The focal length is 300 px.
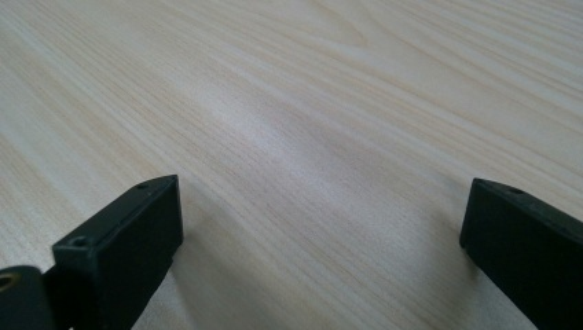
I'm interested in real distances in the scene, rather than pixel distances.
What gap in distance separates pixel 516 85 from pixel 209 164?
0.13m

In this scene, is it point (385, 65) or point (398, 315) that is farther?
point (385, 65)

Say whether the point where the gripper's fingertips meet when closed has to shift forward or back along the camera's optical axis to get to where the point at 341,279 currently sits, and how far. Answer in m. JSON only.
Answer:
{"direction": "back", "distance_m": 0.019}

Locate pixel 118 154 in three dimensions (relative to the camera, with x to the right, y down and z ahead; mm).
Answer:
(-66, -4, 113)

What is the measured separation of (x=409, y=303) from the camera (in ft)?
0.29

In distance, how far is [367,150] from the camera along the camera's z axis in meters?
0.11

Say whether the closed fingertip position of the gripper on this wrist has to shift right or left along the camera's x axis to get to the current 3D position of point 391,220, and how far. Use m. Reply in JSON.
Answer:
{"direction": "right", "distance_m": 0.025}

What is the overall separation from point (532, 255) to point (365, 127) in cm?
6.9

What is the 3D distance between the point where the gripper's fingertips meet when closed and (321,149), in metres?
0.01

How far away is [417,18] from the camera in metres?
0.15

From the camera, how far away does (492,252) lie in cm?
7.4

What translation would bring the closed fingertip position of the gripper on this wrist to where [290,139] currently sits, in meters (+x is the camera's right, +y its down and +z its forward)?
(-0.009, -0.016, 0.004)

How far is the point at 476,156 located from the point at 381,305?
6.7cm

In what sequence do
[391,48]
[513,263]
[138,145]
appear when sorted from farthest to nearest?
[391,48], [138,145], [513,263]

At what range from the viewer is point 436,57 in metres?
0.14

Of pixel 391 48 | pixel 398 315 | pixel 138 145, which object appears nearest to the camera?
pixel 398 315

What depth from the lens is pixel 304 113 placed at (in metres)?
0.12

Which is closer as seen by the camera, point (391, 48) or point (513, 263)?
point (513, 263)

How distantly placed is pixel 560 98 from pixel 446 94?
48 mm

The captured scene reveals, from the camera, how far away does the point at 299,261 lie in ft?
0.31

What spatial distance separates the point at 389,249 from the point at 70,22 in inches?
7.05

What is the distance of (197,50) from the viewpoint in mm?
138

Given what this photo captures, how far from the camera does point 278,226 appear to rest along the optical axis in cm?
10.1

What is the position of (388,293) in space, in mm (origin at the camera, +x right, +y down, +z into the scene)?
(30, 40, 91)

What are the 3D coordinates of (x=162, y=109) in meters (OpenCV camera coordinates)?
(-0.053, -0.023, 0.123)
